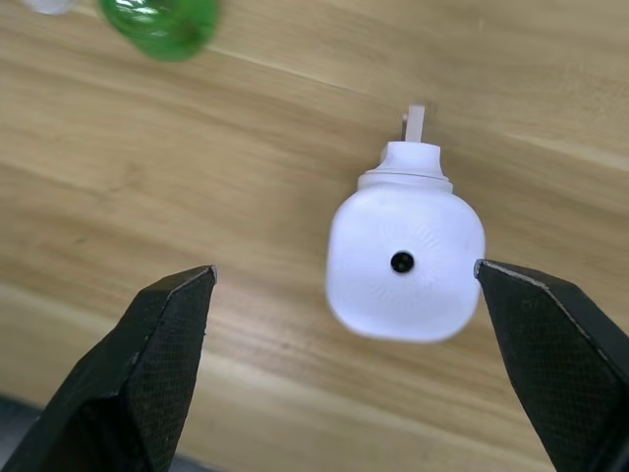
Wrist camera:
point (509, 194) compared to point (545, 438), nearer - Point (545, 438).
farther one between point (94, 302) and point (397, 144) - Point (94, 302).
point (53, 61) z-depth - 17.2 cm.
